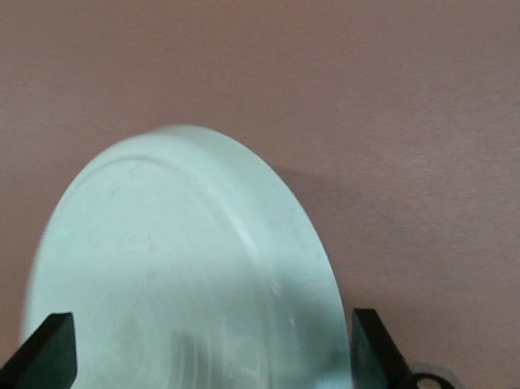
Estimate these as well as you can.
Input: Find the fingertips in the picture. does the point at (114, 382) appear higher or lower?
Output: Lower.
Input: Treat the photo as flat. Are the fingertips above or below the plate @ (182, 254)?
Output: Below.
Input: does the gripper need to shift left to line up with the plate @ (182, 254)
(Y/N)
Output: Y.
